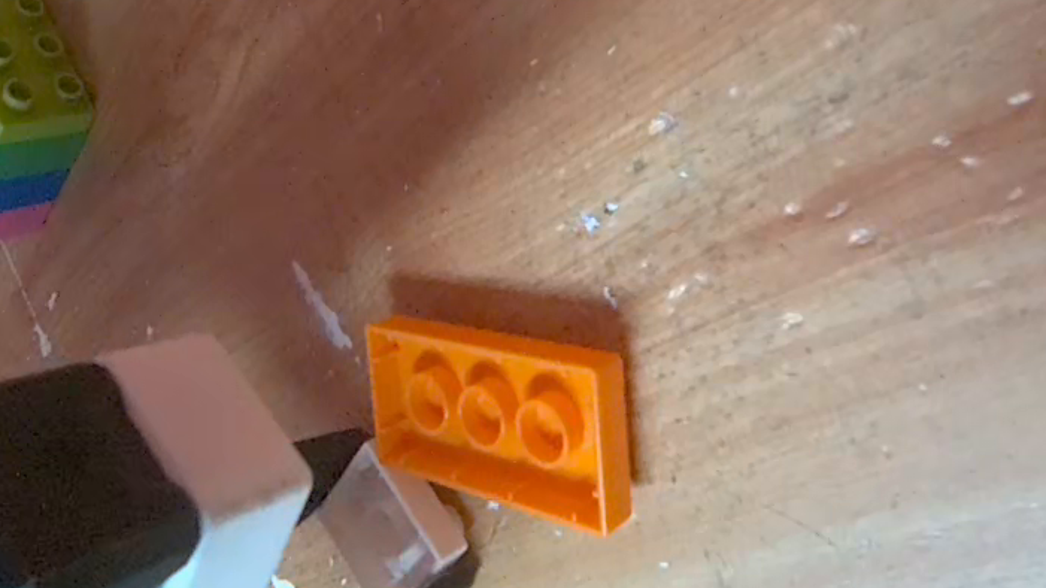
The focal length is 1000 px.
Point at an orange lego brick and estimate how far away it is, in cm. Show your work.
Pixel: (499, 412)
Endpoints: (486, 495), (514, 336)
Apparent span = sqrt((514 - 486)^2 + (495 - 336)^2) = 161 px
True span: about 3.5 cm
Distance = focal length * true span / apparent span = 1000 * 3.5 / 161 = 21.7 cm
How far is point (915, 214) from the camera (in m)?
0.156
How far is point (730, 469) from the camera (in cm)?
18.6
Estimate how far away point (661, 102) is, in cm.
18.4
